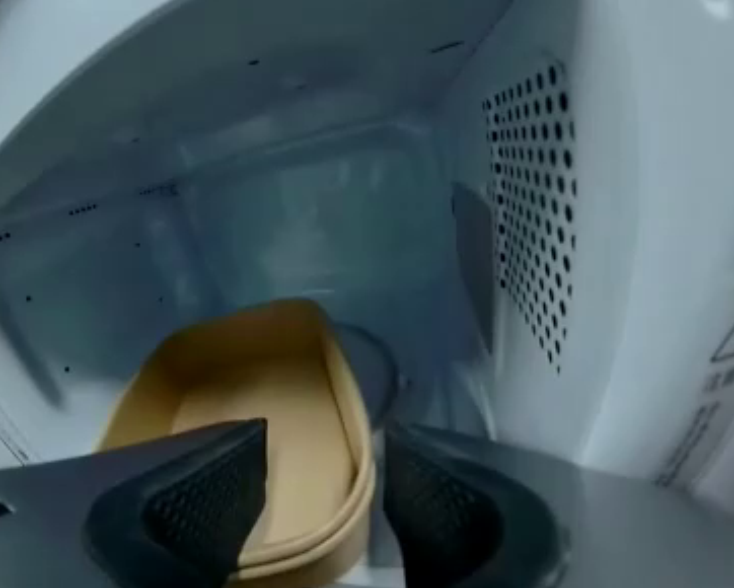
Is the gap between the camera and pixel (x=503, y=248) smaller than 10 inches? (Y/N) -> Y
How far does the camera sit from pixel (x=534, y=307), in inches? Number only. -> 3.1
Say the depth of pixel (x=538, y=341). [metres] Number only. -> 0.078
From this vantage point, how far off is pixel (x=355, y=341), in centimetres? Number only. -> 26.5
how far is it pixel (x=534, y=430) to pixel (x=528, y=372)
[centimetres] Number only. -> 1.8
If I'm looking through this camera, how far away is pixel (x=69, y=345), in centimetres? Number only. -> 18.1
